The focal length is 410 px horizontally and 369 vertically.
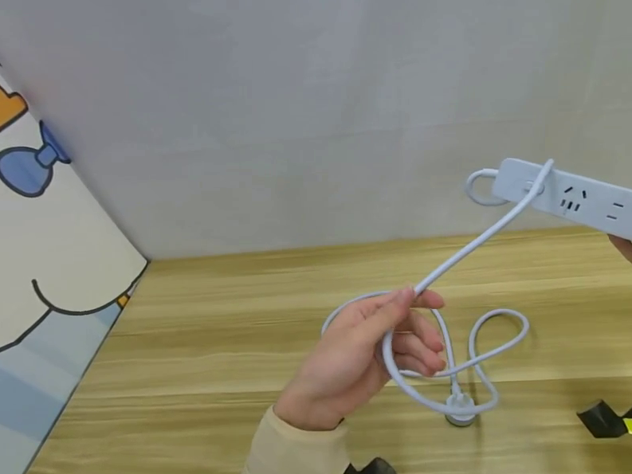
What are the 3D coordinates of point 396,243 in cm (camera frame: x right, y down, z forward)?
(14.7, 1.2, 72.7)

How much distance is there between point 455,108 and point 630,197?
12.58 inches

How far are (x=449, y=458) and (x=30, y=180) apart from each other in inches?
26.52

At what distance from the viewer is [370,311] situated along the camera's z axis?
13.06 inches

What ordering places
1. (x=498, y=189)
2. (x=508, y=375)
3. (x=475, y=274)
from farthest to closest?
(x=475, y=274)
(x=508, y=375)
(x=498, y=189)

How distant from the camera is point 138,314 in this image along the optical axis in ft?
2.362

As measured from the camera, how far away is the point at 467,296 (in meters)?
0.615

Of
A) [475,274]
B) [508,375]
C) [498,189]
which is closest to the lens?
[498,189]

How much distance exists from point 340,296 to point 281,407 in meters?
0.344

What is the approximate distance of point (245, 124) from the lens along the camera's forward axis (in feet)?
2.082

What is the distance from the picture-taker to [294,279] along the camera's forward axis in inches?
27.80

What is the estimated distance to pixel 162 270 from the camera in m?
0.795

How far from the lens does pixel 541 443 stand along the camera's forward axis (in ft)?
1.397

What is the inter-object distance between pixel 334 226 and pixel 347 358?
44.2 centimetres

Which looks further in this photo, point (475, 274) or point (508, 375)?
point (475, 274)

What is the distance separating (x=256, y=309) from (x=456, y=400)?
0.344m

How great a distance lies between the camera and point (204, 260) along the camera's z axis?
795 mm

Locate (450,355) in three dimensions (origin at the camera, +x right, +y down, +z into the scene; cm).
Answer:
(17.9, 17.6, 52.5)

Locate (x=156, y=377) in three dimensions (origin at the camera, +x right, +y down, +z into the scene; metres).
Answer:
(-0.227, 0.224, 0.615)

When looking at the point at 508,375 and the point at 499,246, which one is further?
the point at 499,246

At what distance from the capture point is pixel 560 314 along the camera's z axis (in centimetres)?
54.5

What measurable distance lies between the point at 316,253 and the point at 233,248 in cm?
15.8

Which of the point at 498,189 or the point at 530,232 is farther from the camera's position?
the point at 530,232
